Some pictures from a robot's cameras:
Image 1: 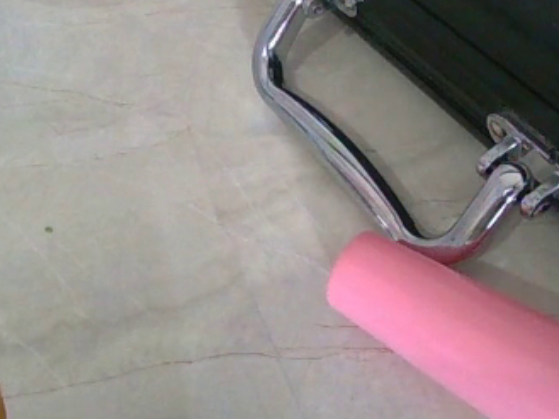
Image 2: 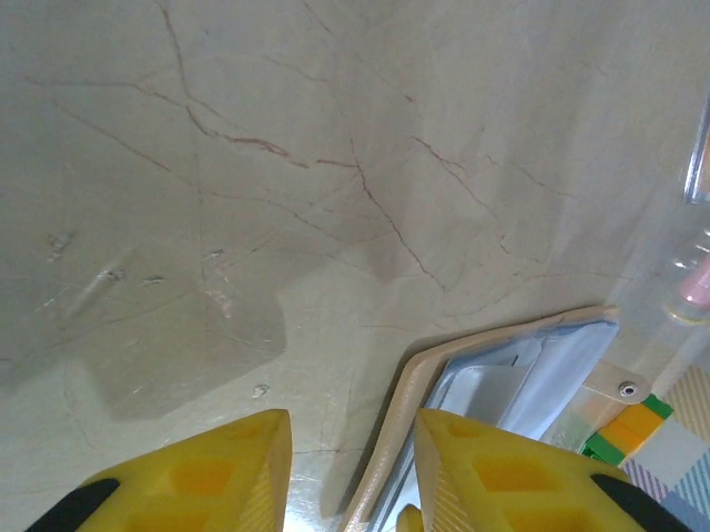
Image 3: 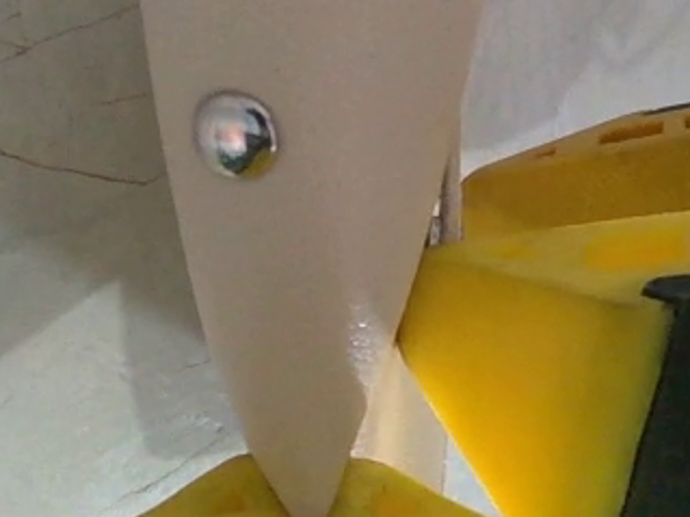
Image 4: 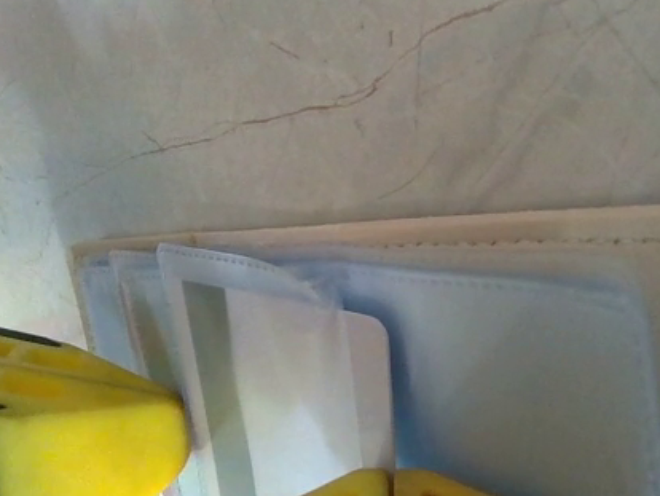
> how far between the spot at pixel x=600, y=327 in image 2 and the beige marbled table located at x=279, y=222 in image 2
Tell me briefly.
Straight line: 0.209 m.
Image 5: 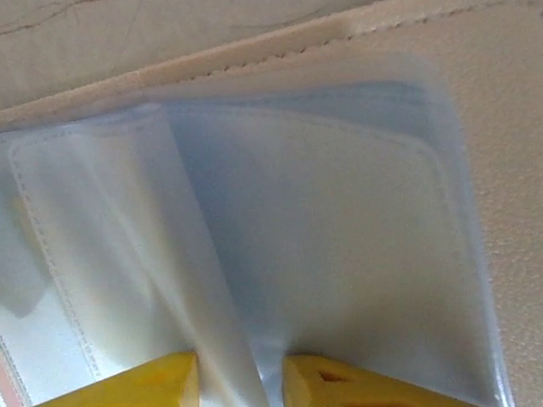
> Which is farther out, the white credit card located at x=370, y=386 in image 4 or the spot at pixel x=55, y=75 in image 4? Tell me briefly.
Farther: the spot at pixel x=55, y=75 in image 4
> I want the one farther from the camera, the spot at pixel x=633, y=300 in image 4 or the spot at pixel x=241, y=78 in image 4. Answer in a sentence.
The spot at pixel x=241, y=78 in image 4 is deeper.
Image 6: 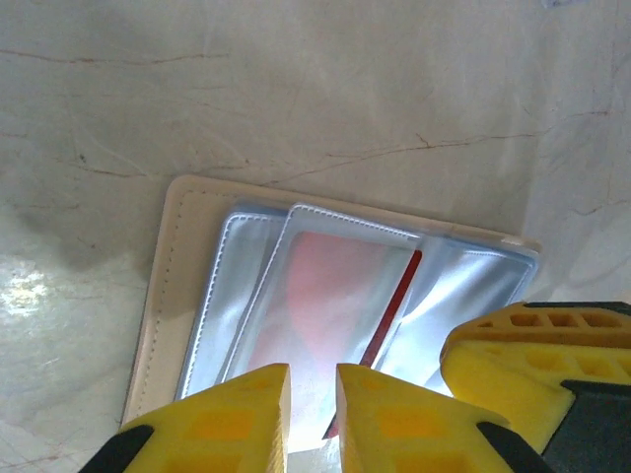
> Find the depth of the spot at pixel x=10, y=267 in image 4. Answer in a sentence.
It's 0.223 m away.
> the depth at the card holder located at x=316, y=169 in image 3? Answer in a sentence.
The card holder located at x=316, y=169 in image 3 sits about 0.072 m away.
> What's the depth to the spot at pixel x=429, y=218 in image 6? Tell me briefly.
0.141 m.
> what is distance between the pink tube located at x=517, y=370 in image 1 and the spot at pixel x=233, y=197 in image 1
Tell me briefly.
Just about 0.098 m.
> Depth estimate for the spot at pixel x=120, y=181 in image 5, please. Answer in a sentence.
I'd estimate 0.078 m.
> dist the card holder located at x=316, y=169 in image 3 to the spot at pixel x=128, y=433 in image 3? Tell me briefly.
Approximately 0.070 m.
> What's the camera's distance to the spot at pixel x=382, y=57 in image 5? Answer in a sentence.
The depth is 0.063 m.
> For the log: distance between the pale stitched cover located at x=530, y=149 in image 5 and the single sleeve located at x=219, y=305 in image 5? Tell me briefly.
Around 0.054 m.
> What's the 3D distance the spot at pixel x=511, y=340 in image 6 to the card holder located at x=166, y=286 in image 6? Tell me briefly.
Somewhere around 0.114 m.
